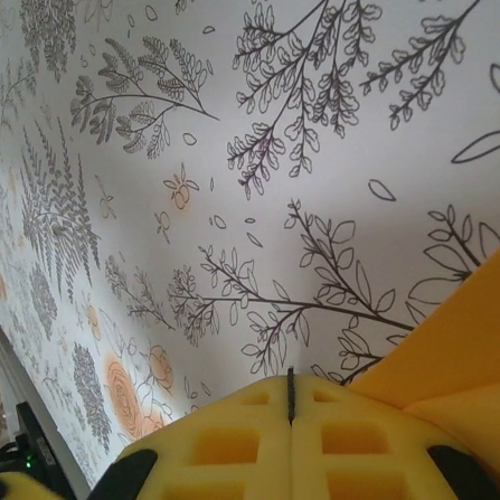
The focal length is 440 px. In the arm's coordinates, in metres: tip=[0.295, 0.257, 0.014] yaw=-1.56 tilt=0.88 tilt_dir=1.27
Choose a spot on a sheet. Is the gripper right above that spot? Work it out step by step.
Sheet: pixel (236, 170)
Going straight down, the gripper lands at: (305, 390)
Gap right in the image ≈ -0.020 m
Gap up in the image ≈ 0.047 m
Image right, in the arm's axes = (cos(yaw), sin(yaw)) = (cos(-1.56), sin(-1.56)) = (0.011, -1.000)
Image up, in the arm's axes = (-sin(yaw), cos(yaw)) = (1.000, 0.011)
Move = gap right * image right + gap up * image up = -0.020 * (0.011, -1.000) + 0.047 * (1.000, 0.011) = (0.047, 0.021) m
Target = tip + move = (0.295, 0.257) + (0.047, 0.021) = (0.342, 0.278) m
Length of the move = sqrt(0.047^2 + 0.021^2) = 0.051 m
Lined up (within 0.02 m)? 0.051 >= 0.02, so no
